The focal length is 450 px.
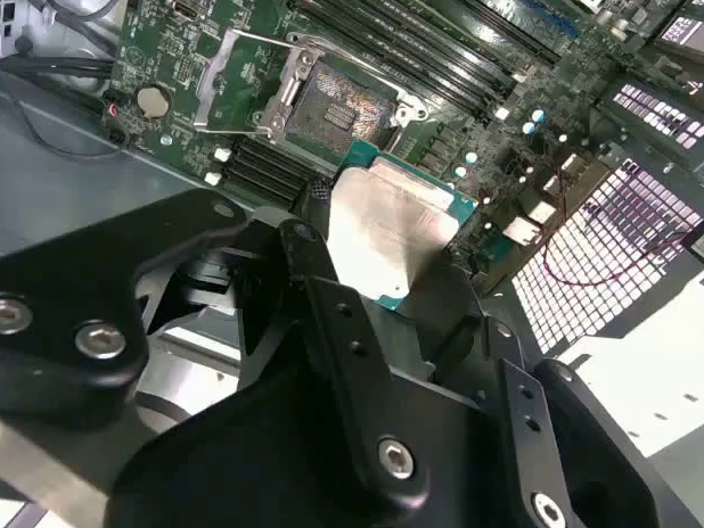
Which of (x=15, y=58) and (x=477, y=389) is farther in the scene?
(x=15, y=58)

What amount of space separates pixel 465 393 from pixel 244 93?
0.852 feet

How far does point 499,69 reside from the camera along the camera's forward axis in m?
0.280

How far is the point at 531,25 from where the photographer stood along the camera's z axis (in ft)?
0.877

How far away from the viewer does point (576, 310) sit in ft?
0.870

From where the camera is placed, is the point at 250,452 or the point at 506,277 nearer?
the point at 250,452

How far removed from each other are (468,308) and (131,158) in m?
0.276

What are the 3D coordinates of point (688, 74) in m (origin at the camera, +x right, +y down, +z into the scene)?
(0.163, -0.092, 0.217)

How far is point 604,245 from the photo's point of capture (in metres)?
0.265

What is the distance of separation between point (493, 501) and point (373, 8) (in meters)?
0.268

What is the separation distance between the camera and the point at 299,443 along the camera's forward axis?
0.067 m

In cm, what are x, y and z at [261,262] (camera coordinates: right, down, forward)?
(-2.1, 0.0, 10.6)

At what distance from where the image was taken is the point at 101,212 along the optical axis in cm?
25.8

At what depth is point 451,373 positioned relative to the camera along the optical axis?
0.110 metres

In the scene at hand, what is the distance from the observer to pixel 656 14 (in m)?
0.247

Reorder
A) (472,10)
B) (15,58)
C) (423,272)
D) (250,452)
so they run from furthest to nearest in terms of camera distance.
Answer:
1. (15,58)
2. (472,10)
3. (423,272)
4. (250,452)

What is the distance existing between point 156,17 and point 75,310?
27.1 centimetres

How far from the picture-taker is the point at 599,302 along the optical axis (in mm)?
252

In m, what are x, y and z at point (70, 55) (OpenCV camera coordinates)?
(-0.190, -0.141, 0.299)

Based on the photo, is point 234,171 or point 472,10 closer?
point 472,10

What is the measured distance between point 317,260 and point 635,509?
0.079 metres

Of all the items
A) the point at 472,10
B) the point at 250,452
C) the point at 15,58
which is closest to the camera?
the point at 250,452
